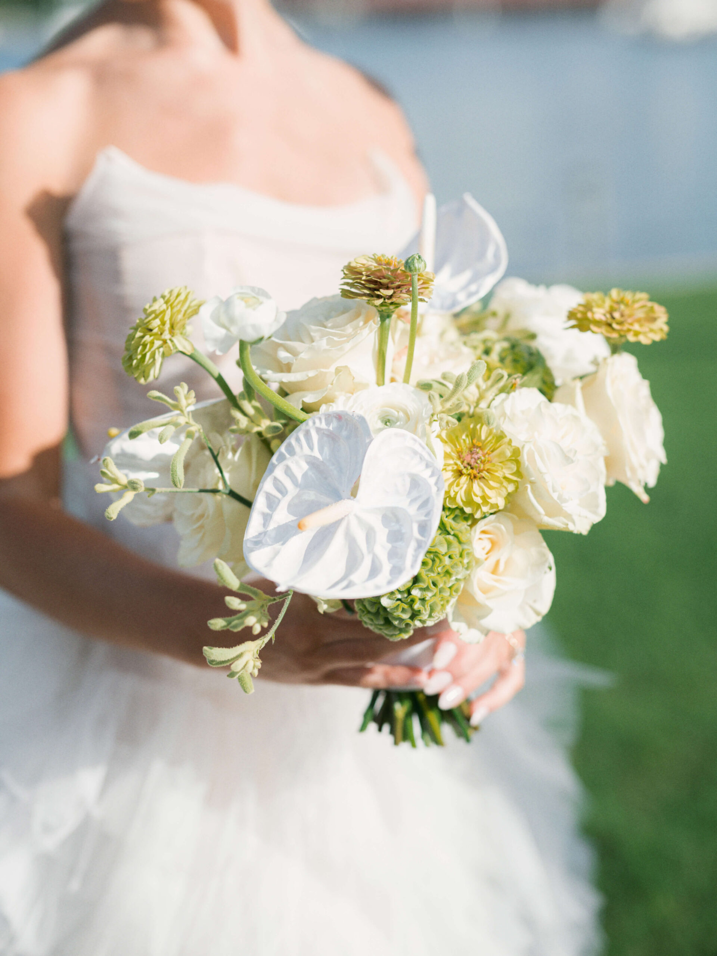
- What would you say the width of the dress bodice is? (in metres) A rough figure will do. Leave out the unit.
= 0.31
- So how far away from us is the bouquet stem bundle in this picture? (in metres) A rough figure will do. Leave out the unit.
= 0.91
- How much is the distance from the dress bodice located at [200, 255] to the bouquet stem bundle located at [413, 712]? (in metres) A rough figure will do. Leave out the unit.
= 0.41
